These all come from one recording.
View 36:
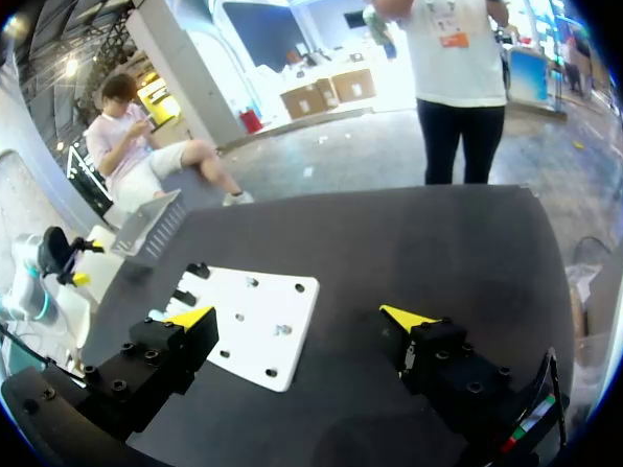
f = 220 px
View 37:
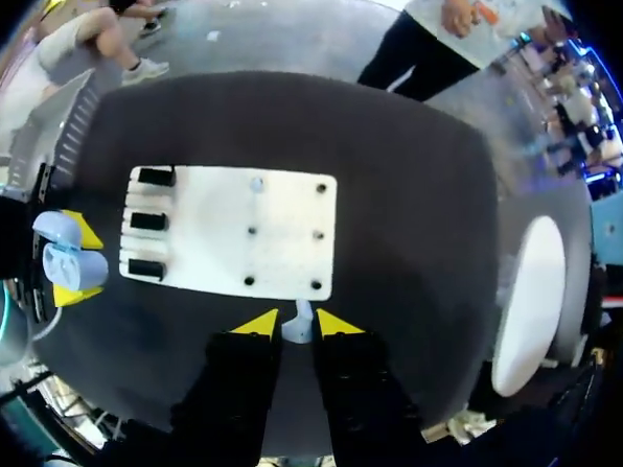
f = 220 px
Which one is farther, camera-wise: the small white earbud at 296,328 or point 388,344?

Point 388,344

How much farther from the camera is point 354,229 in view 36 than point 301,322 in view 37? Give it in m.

0.21 meters

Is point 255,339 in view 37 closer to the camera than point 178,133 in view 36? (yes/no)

Yes

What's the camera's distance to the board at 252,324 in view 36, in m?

0.28 meters

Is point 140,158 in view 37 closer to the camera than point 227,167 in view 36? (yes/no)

Yes

